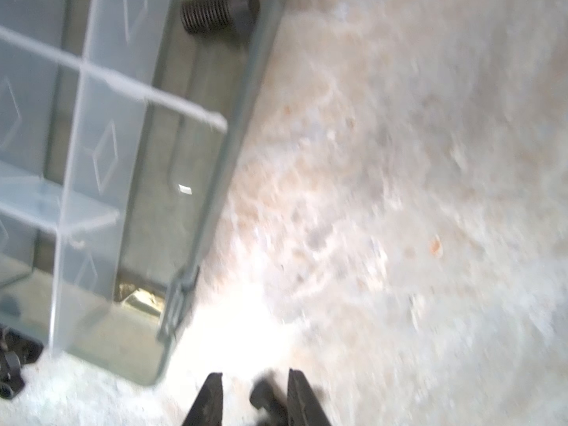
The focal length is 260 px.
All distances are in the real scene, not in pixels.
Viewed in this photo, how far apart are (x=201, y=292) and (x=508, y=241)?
0.655 ft

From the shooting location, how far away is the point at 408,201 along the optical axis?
173 millimetres

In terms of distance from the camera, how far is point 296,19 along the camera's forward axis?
0.525 feet

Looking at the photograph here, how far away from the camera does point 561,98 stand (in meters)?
0.164

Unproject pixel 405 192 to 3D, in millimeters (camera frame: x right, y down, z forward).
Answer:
(73, -11, 173)

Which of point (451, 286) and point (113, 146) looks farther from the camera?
point (451, 286)

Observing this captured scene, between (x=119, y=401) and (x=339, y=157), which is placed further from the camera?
(x=119, y=401)

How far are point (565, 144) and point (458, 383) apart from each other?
0.151 metres

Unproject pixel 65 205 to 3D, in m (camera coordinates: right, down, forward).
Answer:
(-0.107, -0.004, 0.118)

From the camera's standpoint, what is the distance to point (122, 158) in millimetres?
152

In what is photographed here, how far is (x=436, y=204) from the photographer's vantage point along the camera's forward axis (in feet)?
0.568

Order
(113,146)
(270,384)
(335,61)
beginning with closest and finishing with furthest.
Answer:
(113,146) < (335,61) < (270,384)

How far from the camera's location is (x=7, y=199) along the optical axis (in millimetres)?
126

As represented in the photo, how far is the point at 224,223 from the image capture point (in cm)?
17.7

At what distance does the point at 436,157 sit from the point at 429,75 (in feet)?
0.139

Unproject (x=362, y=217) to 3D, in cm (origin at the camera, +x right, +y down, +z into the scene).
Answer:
(4.9, 0.4, 17.5)

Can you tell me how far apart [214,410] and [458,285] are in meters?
0.171

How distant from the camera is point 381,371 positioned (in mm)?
191

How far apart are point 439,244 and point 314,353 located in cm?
10.8

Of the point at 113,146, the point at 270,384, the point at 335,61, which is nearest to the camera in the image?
the point at 113,146

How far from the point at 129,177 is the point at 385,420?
24.7 cm

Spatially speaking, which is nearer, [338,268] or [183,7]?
[183,7]

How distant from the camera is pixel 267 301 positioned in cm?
18.5
